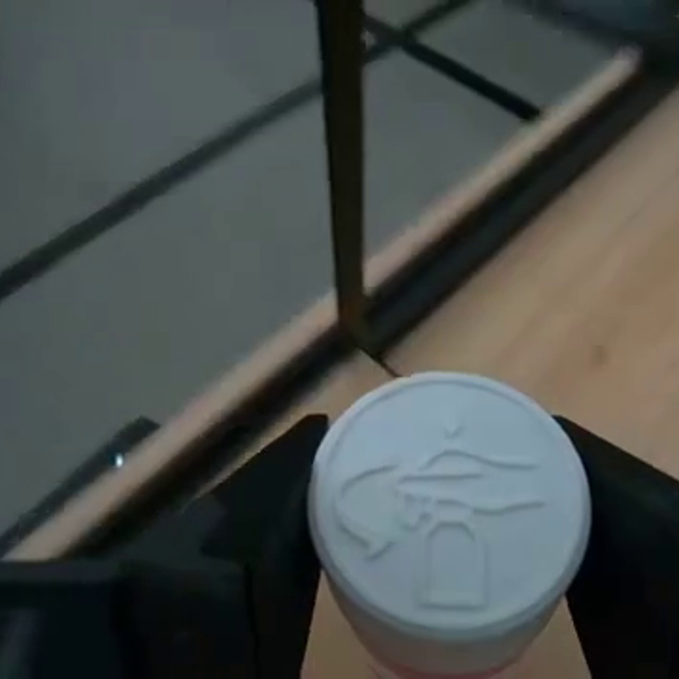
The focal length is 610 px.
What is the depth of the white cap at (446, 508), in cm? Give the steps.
Physical size ~ 3.6 cm
Edges: (310, 508), (589, 508)
Apparent size = 589 - 310 = 279 px
Distance = focal length * physical size / apparent size = 610 * 3.6 / 279 = 7.9 cm
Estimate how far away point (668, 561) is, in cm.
6.5
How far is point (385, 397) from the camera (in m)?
0.088
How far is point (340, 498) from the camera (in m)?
0.079
